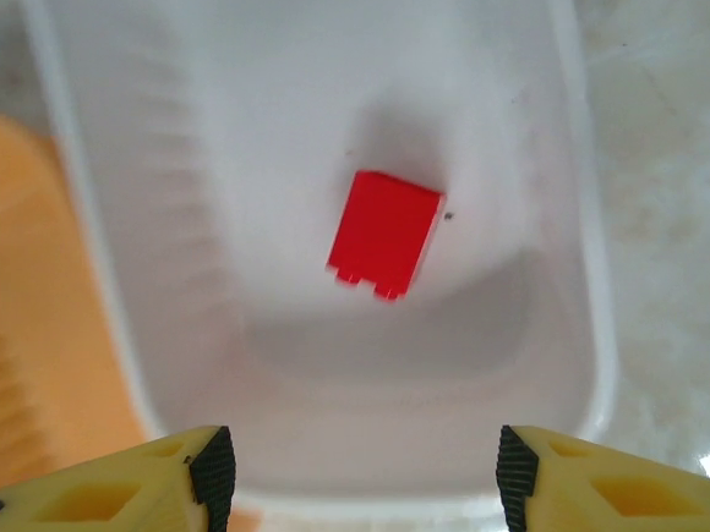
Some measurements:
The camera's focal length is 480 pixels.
- the red brick at (x=384, y=234) z distance from camera: 0.17 m
- nearest pick (the surface at (x=599, y=96), the white tub at (x=590, y=251)): the white tub at (x=590, y=251)
- the surface at (x=306, y=147) depth: 0.21 m
